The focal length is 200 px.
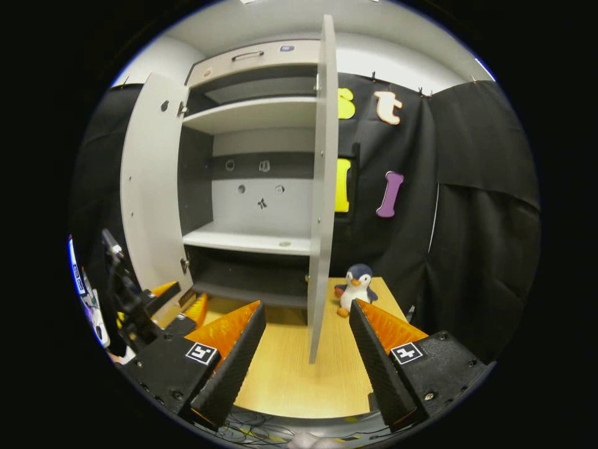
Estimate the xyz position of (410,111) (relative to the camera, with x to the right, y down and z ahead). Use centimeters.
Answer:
(68.6, -80.3, 88.3)

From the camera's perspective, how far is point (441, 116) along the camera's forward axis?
2.794 ft

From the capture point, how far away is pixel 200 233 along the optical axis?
68.3cm

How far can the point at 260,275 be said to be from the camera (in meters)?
0.768

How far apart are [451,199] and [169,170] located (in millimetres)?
1412

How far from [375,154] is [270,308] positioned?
3.242ft

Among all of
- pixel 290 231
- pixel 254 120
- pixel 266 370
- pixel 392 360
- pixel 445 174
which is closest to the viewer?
pixel 392 360

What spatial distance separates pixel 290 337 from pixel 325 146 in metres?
0.643

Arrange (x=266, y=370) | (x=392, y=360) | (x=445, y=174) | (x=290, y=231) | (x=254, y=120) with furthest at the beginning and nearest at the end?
1. (x=445, y=174)
2. (x=290, y=231)
3. (x=254, y=120)
4. (x=266, y=370)
5. (x=392, y=360)

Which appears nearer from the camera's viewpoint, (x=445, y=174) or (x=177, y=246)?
(x=177, y=246)

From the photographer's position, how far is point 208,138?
698mm

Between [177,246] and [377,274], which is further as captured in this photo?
[377,274]

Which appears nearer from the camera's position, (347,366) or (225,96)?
(347,366)

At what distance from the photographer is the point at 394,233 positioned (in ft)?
3.518

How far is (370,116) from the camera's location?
0.883m

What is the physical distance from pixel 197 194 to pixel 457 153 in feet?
4.612

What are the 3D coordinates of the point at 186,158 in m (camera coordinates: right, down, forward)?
(-0.411, -0.276, 0.596)

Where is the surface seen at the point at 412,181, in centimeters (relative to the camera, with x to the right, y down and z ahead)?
(66.9, -29.1, 100.2)

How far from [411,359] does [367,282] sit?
0.637 metres

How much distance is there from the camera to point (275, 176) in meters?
0.728

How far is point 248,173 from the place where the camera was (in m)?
0.746

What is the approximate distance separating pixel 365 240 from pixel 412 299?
71.7 centimetres

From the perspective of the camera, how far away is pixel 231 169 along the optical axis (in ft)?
2.477
